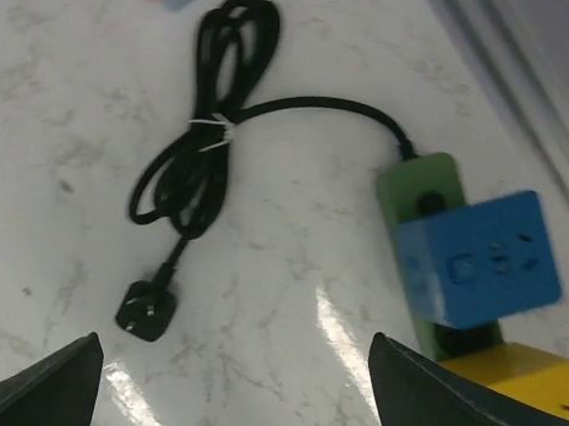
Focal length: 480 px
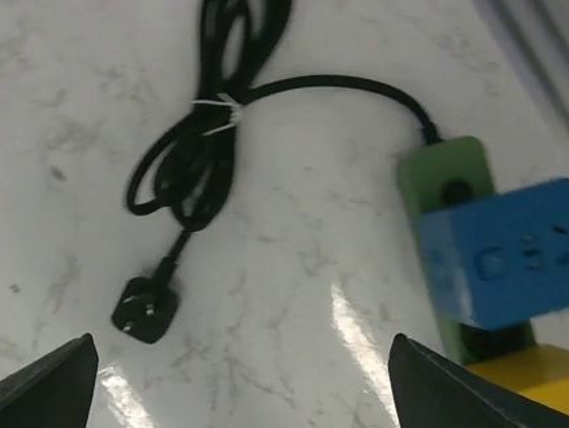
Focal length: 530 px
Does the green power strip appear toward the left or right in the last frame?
Right
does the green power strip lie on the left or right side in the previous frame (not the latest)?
Right
